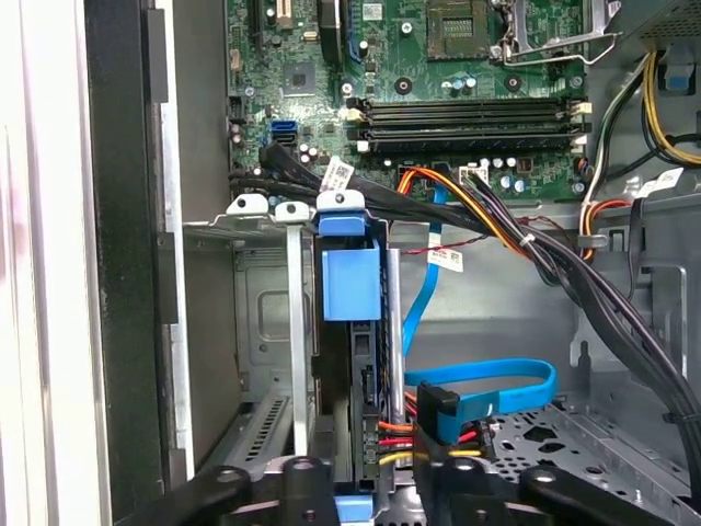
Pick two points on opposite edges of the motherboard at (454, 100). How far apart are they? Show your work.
True size ≈ 23.6 cm
Opposite edges: (229, 100), (584, 100)
Apparent size = 584 - 229 = 355 px
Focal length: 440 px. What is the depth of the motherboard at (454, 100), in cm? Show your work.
Distance from the camera = focal length * true size / apparent size = 440 * 23.6 / 355 = 29.3 cm
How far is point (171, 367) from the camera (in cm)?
15.1
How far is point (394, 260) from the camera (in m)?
0.172
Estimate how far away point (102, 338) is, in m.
0.146
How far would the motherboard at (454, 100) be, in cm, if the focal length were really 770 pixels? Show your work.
Distance from the camera = focal length * true size / apparent size = 770 * 23.6 / 355 = 51.2 cm
